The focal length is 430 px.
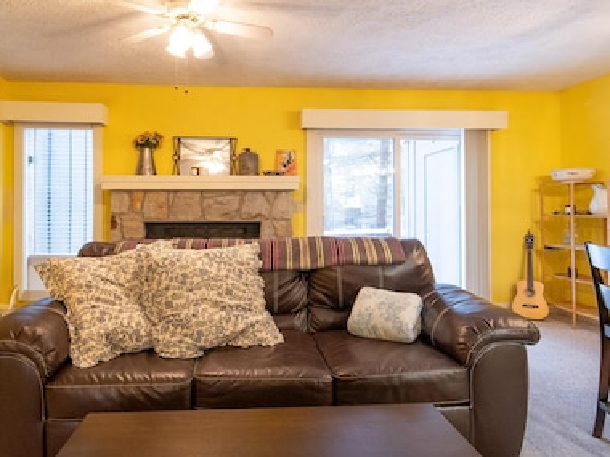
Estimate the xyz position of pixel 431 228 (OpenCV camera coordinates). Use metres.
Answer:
(1.42, 0.01, 5.14)

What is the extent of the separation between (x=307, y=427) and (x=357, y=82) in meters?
3.70

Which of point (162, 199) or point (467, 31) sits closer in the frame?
point (467, 31)

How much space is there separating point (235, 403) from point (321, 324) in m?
0.78

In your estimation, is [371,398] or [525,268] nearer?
[371,398]

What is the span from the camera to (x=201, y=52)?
9.15 feet

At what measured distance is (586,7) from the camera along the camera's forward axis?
2966mm

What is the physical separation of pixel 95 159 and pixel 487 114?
3.94 meters

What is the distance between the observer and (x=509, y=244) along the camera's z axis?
4807 millimetres

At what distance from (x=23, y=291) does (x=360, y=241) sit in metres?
3.44

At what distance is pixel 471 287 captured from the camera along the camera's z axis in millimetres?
4731

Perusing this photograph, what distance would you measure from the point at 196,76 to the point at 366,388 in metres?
3.35

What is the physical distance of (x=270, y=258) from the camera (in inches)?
92.0

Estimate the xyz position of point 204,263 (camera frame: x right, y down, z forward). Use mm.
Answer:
(-485, 170, 2012)

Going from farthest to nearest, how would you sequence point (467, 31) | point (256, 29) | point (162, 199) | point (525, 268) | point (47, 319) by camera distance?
point (525, 268)
point (162, 199)
point (467, 31)
point (256, 29)
point (47, 319)

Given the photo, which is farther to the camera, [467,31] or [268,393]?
[467,31]

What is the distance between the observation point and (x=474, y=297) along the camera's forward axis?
214cm

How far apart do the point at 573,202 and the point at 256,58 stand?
3.32 meters

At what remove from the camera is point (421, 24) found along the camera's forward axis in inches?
124

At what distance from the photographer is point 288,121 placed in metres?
4.46

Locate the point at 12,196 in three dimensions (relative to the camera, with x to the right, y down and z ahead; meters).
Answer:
(-2.88, -0.31, 3.98)

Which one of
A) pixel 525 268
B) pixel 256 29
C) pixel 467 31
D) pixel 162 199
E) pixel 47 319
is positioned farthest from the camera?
pixel 525 268

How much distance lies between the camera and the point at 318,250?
7.93ft
